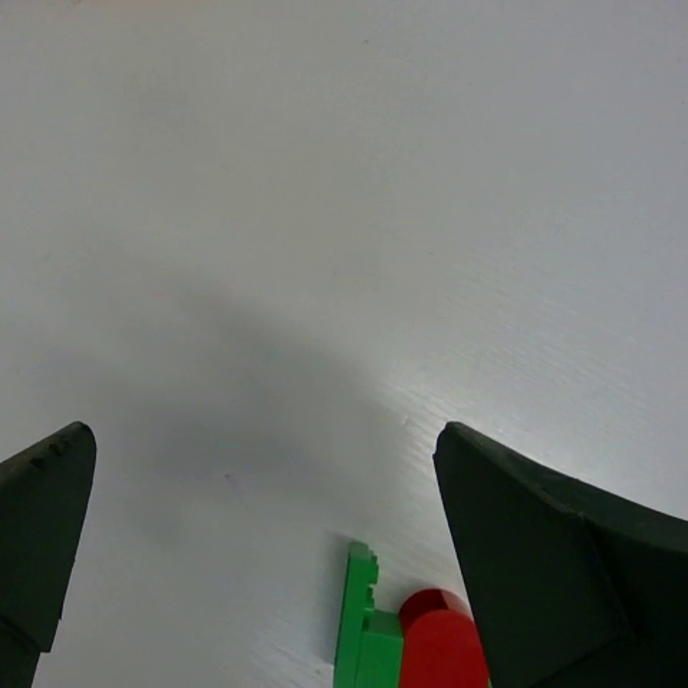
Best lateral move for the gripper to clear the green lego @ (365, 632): left.
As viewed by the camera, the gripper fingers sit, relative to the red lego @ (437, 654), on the left.
